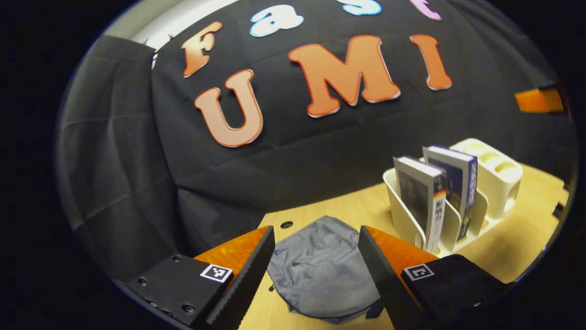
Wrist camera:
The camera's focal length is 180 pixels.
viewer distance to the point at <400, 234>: 15 in.
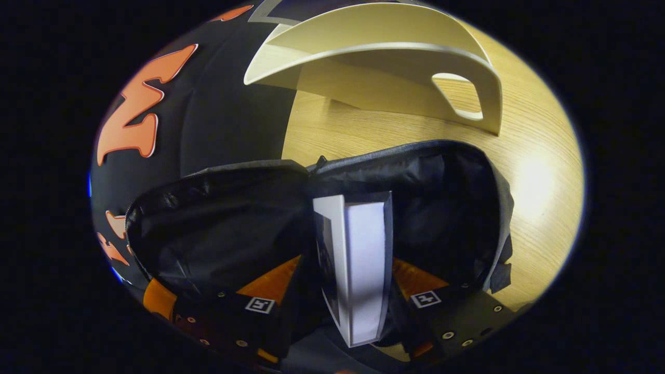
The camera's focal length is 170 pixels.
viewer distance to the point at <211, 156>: 13 in.
